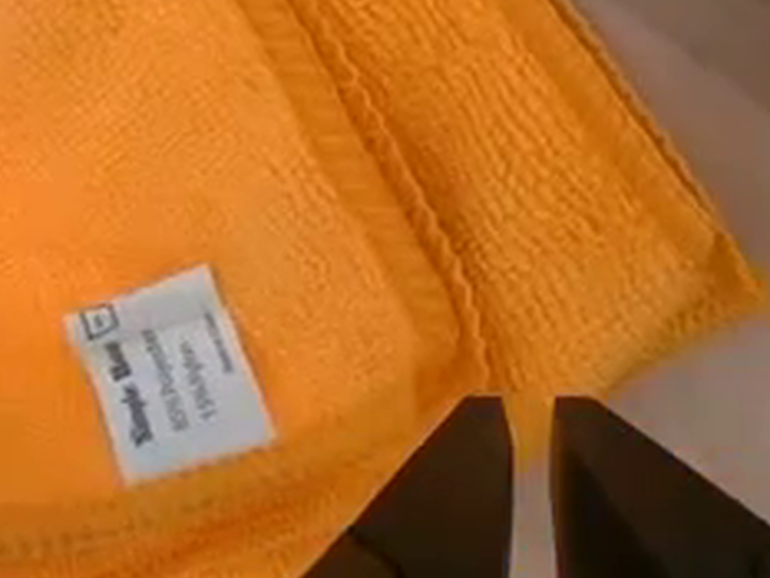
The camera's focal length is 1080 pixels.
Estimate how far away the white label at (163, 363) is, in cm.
14.6
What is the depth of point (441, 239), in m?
0.135
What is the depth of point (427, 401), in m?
0.137
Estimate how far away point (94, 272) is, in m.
0.147
